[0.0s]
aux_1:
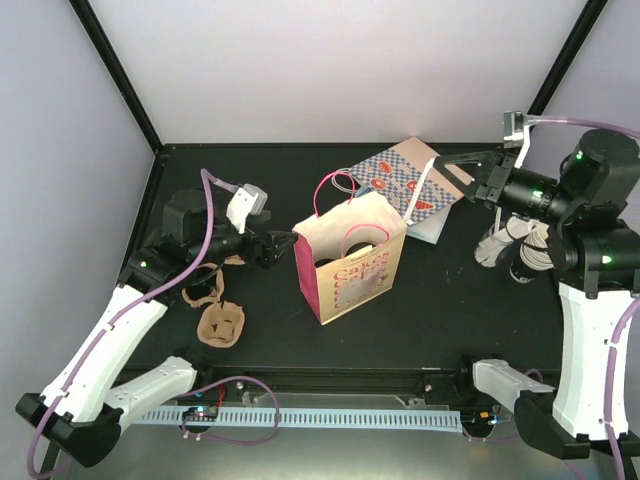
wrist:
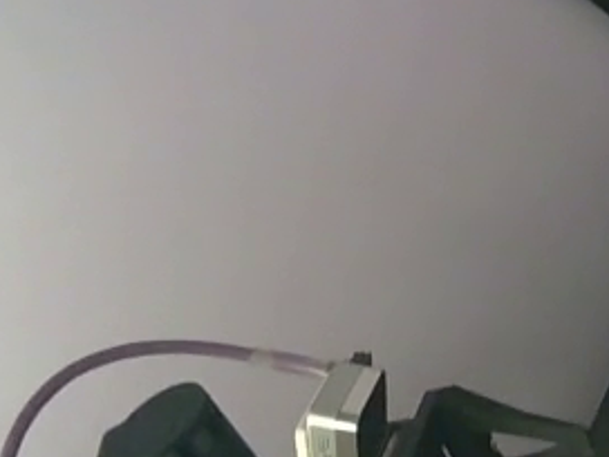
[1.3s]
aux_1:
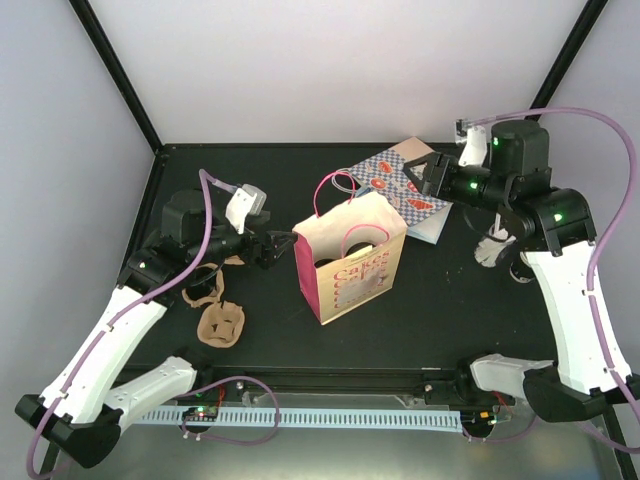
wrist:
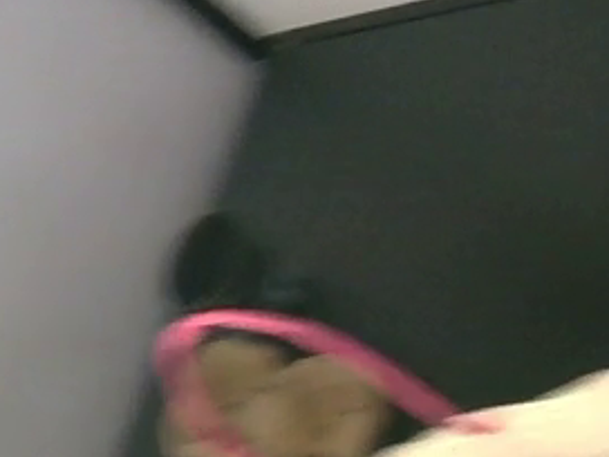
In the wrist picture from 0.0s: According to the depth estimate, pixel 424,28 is 93.0 cm from the camera.
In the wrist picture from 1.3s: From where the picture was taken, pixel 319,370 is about 65.2 cm away.
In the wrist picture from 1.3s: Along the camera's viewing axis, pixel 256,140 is 92.5 cm out.
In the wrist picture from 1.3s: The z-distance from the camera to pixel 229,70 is 104.2 cm.
